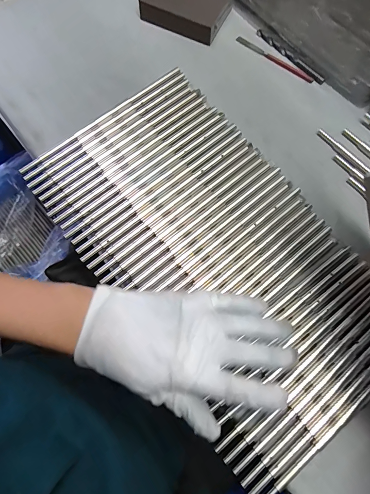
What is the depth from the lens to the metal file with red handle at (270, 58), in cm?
37.8
